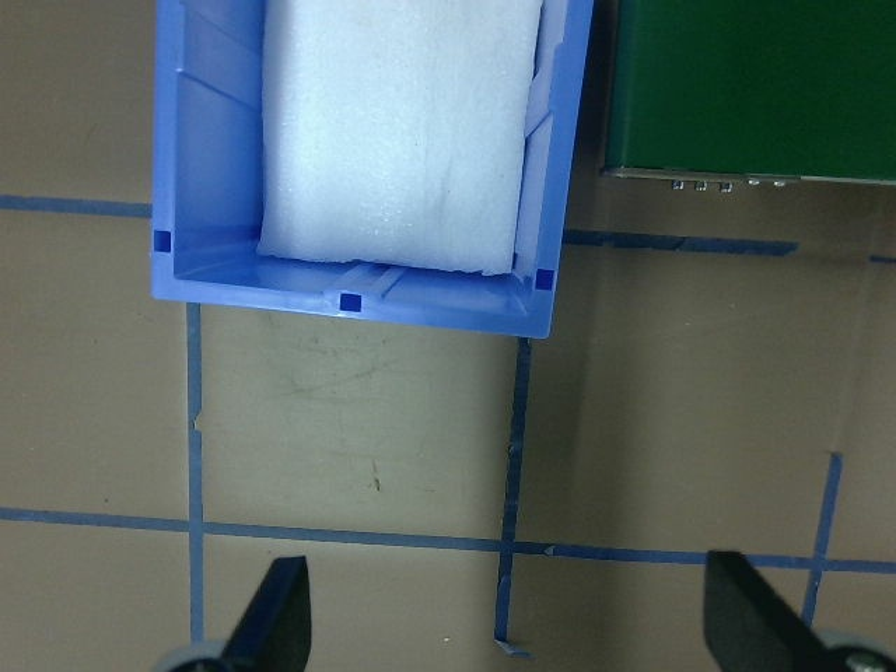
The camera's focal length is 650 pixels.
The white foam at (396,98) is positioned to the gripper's left.
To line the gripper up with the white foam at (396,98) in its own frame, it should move 49 millimetres to the left and 178 millimetres up.
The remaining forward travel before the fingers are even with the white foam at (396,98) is 264 millimetres.
